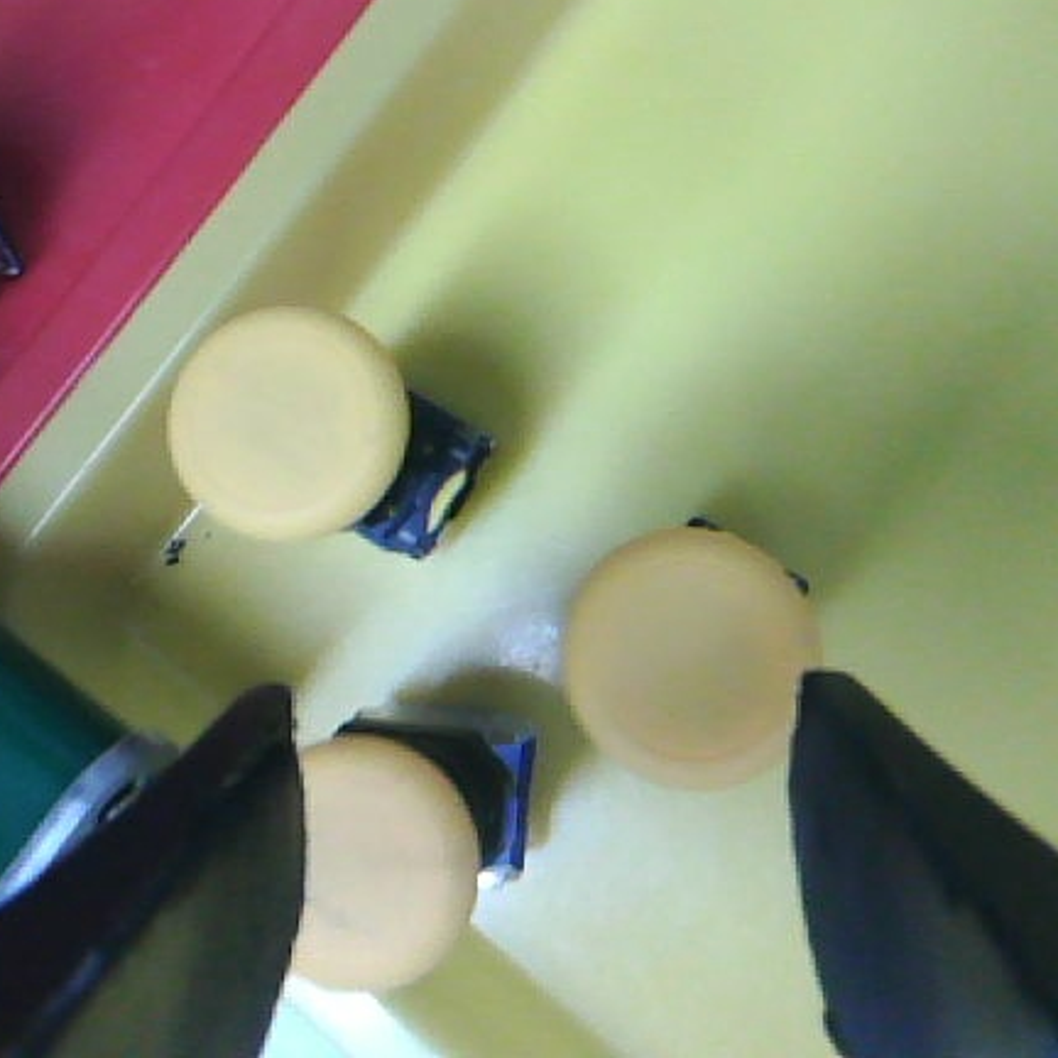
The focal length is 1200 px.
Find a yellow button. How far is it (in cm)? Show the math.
Location: (287, 407)
Opposite edges: (170, 422), (407, 422)
Size in the image = 407 - 170 = 237 px
Real size ~ 3.7 cm
Depth = focal length * real size / size in the image = 1200 * 3.7 / 237 = 18.7 cm
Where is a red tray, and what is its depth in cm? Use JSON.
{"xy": [106, 77], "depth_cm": 28.1}
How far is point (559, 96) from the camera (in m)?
0.267
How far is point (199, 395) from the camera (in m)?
0.188
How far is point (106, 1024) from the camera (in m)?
0.066
